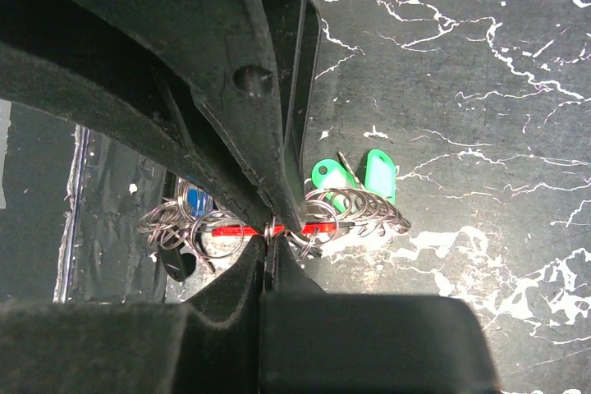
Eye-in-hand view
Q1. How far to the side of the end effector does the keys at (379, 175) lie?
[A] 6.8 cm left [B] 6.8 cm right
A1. [B]

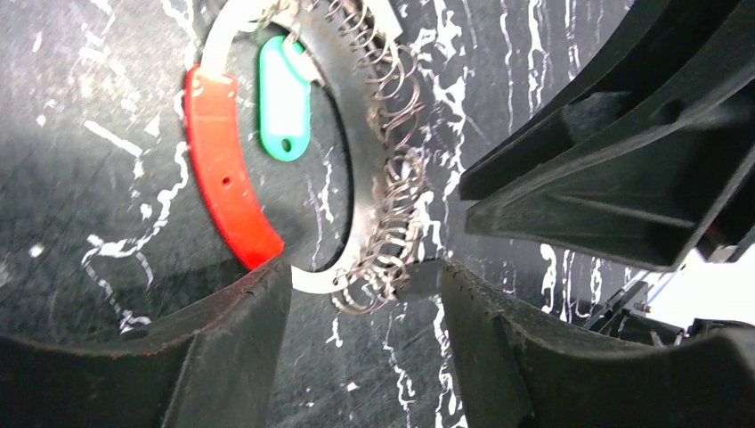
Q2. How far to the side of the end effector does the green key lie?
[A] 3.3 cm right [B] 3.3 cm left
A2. [B]

